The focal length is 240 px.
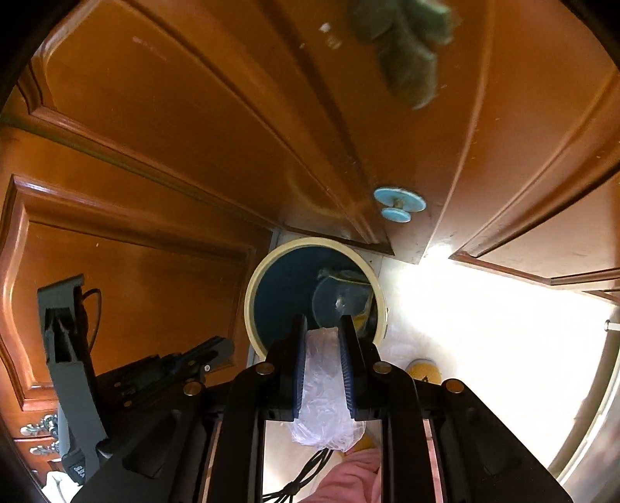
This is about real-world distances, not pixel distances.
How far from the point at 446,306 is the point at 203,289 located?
1.656 ft

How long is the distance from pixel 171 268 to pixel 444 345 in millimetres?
562

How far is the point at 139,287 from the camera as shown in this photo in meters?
0.306

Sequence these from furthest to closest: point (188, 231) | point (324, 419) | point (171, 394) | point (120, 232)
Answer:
point (188, 231) → point (120, 232) → point (324, 419) → point (171, 394)

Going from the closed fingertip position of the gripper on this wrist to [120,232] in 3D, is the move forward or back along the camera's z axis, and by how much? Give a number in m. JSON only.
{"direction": "forward", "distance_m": 0.127}

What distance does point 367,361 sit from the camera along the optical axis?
87 millimetres

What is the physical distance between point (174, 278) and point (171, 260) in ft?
0.111

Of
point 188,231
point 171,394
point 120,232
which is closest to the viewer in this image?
point 171,394

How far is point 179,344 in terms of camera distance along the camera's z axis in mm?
408

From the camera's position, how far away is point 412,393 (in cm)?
6.7

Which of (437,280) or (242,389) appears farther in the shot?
(437,280)

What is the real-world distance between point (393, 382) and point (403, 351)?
1.494 ft

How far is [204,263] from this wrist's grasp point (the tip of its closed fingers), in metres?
0.383

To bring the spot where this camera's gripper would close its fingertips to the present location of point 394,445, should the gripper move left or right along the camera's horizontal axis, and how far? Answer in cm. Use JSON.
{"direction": "right", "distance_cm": 1.9}

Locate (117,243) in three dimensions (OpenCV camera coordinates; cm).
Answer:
(-28.5, -3.1, 25.6)

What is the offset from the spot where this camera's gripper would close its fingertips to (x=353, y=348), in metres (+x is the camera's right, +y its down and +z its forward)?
(0.014, -0.003, -0.037)

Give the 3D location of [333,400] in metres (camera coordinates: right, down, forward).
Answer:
(0.008, 0.062, 0.098)

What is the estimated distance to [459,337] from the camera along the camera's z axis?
0.433m

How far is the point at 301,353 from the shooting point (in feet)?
0.307

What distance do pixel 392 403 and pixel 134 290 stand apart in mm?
388

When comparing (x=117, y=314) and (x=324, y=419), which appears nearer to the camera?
(x=324, y=419)

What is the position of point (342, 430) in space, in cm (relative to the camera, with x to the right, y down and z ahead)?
(1.2, 7.7, 9.2)

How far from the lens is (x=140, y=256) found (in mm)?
300

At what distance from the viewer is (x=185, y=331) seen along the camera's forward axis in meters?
0.419

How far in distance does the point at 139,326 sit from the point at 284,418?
0.380 meters

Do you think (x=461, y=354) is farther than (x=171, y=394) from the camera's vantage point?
Yes

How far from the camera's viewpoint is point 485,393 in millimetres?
382
